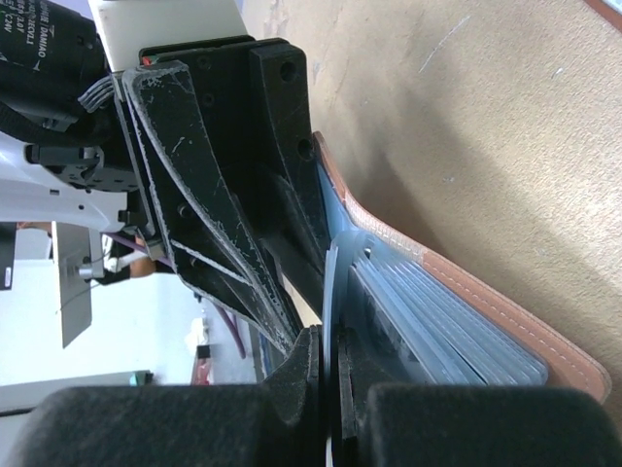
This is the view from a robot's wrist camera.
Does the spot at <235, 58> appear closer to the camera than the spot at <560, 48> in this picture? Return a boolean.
False
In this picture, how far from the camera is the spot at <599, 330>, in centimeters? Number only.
11.1
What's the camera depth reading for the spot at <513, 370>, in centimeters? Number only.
10.3
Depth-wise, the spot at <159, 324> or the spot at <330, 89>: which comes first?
spot at <330, 89>
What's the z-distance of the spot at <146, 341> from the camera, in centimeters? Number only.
260.1
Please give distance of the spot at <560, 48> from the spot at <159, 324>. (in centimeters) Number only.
277.1
